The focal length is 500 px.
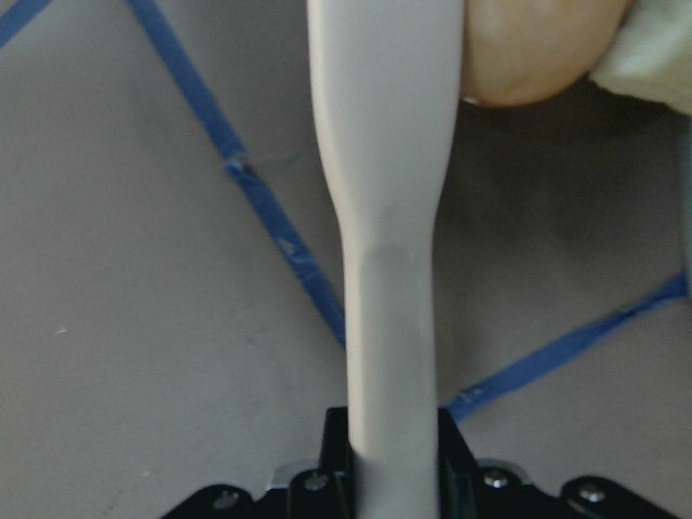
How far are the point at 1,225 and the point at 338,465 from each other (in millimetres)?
194

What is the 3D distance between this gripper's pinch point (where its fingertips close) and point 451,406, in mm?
46

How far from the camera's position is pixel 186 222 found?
0.207m

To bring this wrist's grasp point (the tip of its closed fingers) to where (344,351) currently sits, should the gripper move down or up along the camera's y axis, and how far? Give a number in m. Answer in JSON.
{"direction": "up", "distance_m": 0.021}

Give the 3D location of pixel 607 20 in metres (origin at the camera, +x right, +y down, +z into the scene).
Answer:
(0.067, -0.063, 0.130)

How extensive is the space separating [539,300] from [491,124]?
0.067 meters

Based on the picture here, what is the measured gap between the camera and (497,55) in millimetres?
133

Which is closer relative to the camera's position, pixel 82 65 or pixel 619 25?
pixel 619 25

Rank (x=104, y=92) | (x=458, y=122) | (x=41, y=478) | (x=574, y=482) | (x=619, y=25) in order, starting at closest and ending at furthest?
(x=574, y=482) → (x=619, y=25) → (x=458, y=122) → (x=104, y=92) → (x=41, y=478)

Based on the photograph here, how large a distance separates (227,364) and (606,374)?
0.487ft

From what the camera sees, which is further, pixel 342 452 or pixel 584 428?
pixel 584 428

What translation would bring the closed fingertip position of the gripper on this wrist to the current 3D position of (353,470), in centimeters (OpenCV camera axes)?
(-1.1, -0.3, -3.0)

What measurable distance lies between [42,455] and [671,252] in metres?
0.280

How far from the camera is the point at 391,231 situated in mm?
131

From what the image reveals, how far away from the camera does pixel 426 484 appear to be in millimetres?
131

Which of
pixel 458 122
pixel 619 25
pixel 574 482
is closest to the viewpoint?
pixel 574 482

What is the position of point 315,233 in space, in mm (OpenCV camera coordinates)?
(-13, -11, 198)

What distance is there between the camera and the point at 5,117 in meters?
0.217

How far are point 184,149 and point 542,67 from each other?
137mm

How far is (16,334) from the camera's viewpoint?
22.9 cm

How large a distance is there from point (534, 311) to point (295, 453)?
113mm

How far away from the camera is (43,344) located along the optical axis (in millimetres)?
227

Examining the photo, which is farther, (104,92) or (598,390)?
(104,92)

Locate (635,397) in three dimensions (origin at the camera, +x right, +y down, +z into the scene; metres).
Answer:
(0.105, 0.050, 0.184)

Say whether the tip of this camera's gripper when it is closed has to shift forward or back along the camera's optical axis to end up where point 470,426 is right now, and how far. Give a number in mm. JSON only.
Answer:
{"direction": "forward", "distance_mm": 36}

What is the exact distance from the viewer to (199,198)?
8.07 inches

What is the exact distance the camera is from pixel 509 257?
186 millimetres
